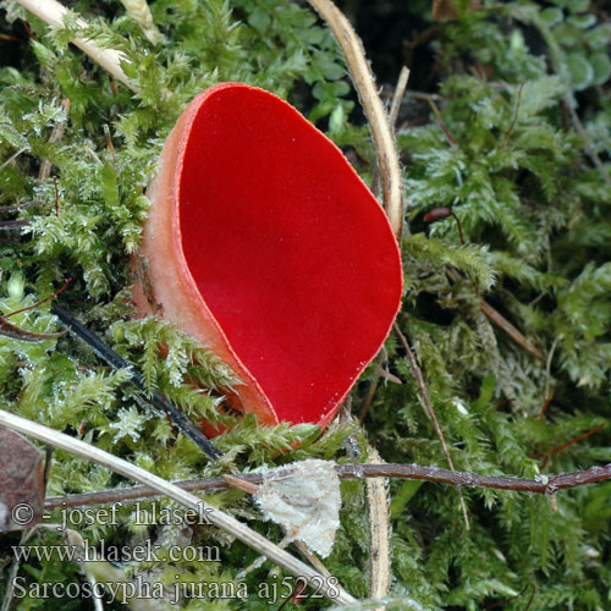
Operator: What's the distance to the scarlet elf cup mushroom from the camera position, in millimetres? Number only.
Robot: 142
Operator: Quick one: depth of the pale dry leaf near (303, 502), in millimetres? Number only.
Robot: 116
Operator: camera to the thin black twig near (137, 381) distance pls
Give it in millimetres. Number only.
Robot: 124
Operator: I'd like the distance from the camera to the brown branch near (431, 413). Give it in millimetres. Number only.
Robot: 138
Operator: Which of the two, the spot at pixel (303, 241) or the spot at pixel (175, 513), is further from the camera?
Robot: spot at pixel (303, 241)
